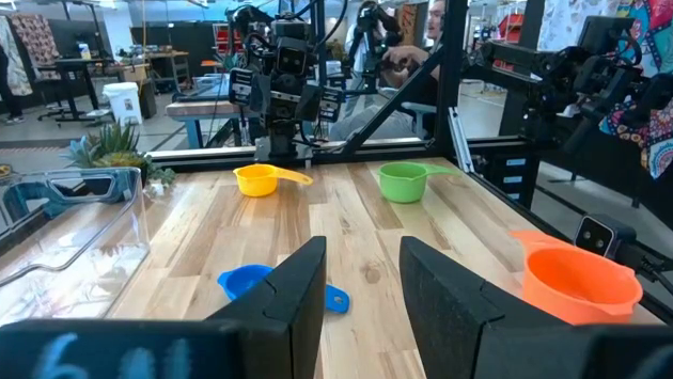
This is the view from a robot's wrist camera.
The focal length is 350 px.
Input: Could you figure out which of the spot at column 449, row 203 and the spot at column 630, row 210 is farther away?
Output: the spot at column 630, row 210
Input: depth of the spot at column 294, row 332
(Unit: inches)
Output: 2.3 inches
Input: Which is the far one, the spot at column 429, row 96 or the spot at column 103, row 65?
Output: the spot at column 103, row 65
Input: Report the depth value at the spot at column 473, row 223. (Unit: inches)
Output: 19.7 inches
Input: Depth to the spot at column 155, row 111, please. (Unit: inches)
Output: 196.5 inches
